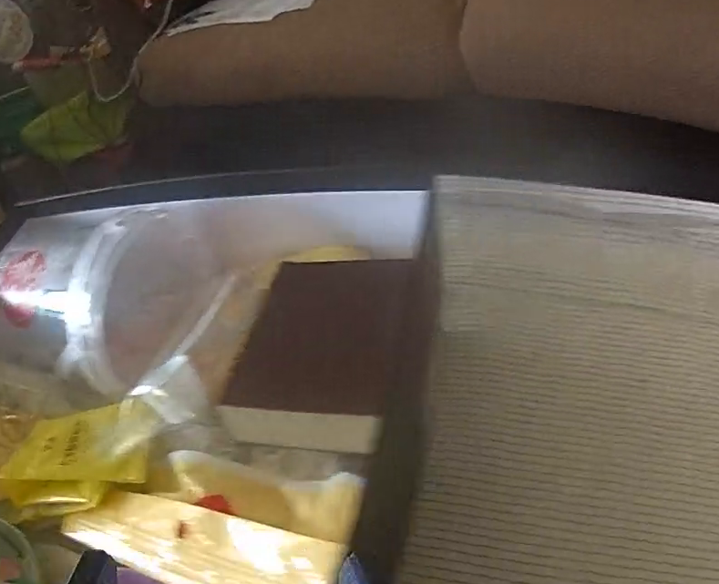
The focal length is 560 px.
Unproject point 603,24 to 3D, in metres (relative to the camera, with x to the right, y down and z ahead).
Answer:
(0.402, -0.433, 0.757)

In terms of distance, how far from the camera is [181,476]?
0.687ft

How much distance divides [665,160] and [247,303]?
76.8 centimetres

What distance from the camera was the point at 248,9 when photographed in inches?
39.07

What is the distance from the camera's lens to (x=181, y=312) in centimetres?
29.5

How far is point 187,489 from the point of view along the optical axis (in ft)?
0.67

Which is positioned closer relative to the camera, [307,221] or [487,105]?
[307,221]

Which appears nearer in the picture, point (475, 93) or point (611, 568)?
point (611, 568)

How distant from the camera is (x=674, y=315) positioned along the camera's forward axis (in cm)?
32.2

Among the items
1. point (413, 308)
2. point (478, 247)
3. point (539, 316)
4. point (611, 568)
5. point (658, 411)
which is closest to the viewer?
point (413, 308)

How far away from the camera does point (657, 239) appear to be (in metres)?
0.36

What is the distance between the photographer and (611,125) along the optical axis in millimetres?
786

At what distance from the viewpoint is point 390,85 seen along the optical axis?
0.86 meters

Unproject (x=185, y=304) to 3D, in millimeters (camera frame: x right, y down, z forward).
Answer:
(-94, 6, 297)

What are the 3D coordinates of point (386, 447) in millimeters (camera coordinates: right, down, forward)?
(9, 48, 173)

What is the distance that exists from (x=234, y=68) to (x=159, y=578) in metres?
0.90

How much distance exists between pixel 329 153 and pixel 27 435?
81.1 centimetres

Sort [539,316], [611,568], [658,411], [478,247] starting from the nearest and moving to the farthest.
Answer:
1. [611,568]
2. [658,411]
3. [539,316]
4. [478,247]

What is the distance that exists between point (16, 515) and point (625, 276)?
38.9 cm

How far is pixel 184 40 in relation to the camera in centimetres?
95.2

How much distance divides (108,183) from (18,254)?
108.8 centimetres

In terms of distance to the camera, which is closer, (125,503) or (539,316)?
(125,503)

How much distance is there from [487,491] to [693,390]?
0.14m
